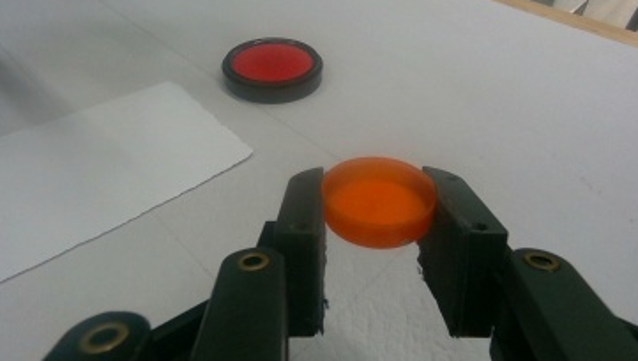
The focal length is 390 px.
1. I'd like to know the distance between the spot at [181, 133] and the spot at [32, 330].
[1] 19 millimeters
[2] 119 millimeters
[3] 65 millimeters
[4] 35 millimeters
[2]
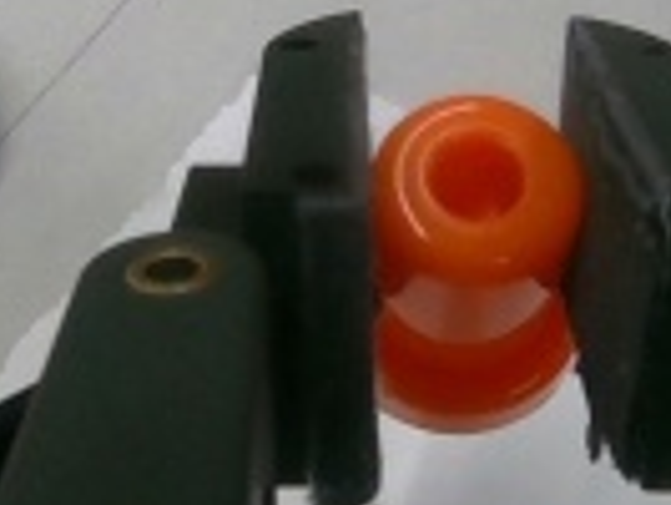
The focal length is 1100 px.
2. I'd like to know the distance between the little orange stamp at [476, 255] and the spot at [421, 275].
5 millimeters
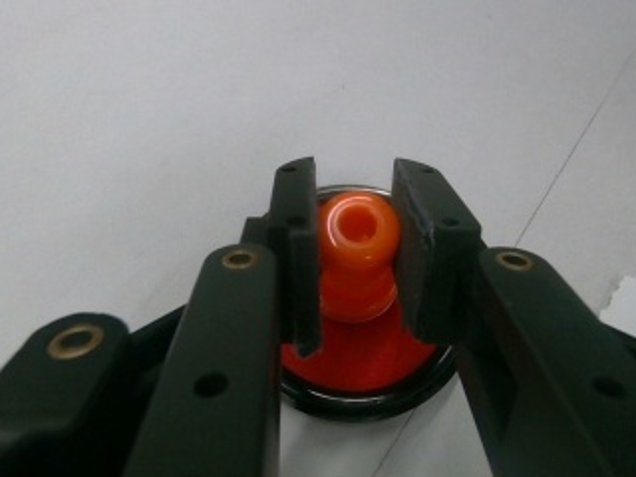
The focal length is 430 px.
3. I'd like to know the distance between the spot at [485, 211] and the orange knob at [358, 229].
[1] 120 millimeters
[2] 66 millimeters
[2]
